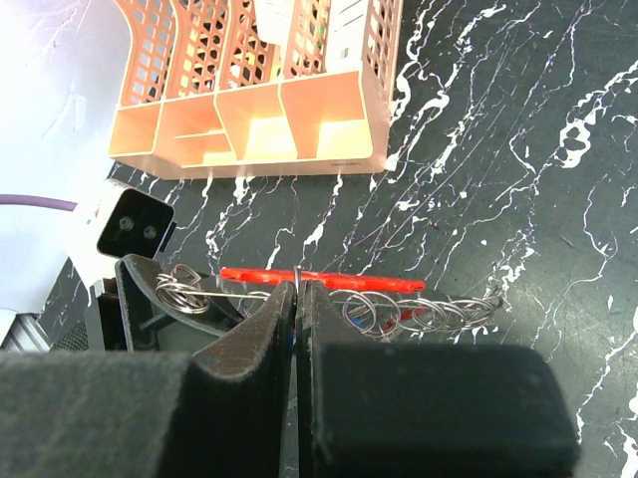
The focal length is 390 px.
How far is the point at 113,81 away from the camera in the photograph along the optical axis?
1.924ft

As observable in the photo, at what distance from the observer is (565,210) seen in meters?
0.323

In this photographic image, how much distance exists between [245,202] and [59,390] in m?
0.455

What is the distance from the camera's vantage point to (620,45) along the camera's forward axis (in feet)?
1.078

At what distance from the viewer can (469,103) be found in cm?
37.7

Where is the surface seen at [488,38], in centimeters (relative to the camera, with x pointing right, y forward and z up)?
(16.6, 38.1, 20.1)

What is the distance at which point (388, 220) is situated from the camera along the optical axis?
39.1cm

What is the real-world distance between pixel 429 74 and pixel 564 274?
0.234m

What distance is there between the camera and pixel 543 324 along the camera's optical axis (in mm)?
315

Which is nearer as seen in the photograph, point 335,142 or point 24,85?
point 335,142

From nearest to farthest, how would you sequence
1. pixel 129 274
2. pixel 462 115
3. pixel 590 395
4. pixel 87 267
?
pixel 129 274, pixel 87 267, pixel 590 395, pixel 462 115

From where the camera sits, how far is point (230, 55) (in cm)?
42.0

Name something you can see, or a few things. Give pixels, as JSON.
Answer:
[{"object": "keyring", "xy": [375, 315]}]

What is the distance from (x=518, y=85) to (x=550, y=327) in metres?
0.219

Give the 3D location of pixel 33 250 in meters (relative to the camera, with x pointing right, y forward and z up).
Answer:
(-0.447, 0.605, -0.012)

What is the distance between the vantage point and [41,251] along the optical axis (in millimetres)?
614

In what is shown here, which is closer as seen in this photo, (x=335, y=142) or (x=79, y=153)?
(x=335, y=142)

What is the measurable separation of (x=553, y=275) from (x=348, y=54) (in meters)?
0.284
